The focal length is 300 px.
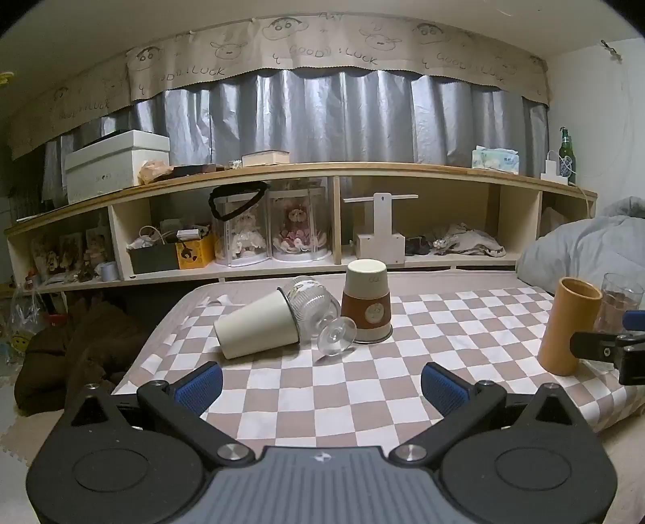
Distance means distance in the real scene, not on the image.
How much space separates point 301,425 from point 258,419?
47mm

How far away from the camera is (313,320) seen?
0.419 m

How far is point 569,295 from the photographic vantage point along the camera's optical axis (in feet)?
0.917

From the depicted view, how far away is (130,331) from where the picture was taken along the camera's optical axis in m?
0.680

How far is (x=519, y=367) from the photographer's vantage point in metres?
0.338

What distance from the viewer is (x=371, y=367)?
376 mm

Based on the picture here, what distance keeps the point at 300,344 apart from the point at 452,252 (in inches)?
28.19

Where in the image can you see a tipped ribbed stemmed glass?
[318, 312]

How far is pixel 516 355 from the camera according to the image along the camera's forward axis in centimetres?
36.4

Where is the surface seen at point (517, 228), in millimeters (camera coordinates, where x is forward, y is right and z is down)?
(924, 724, -242)

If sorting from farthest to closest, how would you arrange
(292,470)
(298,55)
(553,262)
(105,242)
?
(105,242) → (298,55) → (553,262) → (292,470)

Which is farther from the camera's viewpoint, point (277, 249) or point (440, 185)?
point (440, 185)

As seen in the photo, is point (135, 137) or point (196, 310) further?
point (135, 137)

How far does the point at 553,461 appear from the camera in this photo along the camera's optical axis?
44 millimetres

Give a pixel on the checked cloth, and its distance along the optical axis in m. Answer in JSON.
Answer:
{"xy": [322, 403], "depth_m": 0.320}

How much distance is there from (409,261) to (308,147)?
1.844ft

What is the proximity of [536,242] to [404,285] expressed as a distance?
46.0cm

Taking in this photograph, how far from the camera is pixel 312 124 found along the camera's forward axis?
97.6cm

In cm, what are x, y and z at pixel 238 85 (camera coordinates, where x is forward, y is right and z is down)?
(90.9, -31.5, -78.8)
